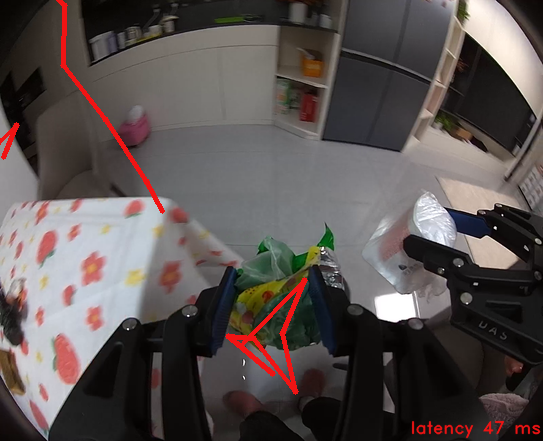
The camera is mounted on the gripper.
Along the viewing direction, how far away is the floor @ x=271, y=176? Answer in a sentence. As far as I can tell, the floor @ x=271, y=176 is 1.35 metres from the camera.
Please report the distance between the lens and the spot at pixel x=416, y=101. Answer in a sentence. The z-distance from the camera to the spot at pixel x=416, y=101 is 1.18 metres.
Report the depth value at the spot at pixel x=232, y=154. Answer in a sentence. The range from the camera to the spot at pixel x=232, y=154 is 1.47 metres.
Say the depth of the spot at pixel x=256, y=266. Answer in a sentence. Seen from the camera, the spot at pixel x=256, y=266 lies at a depth of 0.12 metres.
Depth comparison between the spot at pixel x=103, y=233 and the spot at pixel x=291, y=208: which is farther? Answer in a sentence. In this photo, of the spot at pixel x=103, y=233 and the spot at pixel x=291, y=208, the more distant one is the spot at pixel x=291, y=208.
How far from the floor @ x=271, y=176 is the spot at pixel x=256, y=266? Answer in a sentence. The floor @ x=271, y=176 lies at a distance from the spot at pixel x=256, y=266 of about 1.27 metres.
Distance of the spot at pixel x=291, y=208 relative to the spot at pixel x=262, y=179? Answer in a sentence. The actual distance between the spot at pixel x=262, y=179 and the spot at pixel x=291, y=208 is close to 0.29 metres.
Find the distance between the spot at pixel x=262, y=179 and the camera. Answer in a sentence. The picture puts the spot at pixel x=262, y=179 at a depth of 1.33 metres.
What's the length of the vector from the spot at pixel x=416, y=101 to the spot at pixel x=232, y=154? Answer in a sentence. From the spot at pixel x=416, y=101 to the spot at pixel x=232, y=154 it is 1.56 metres.
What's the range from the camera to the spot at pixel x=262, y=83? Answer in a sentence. The picture puts the spot at pixel x=262, y=83 at a depth of 1.41 metres.
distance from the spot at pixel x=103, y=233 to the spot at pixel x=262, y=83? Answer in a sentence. The Euclidean distance from the spot at pixel x=103, y=233 to the spot at pixel x=262, y=83 measures 1.62 metres.
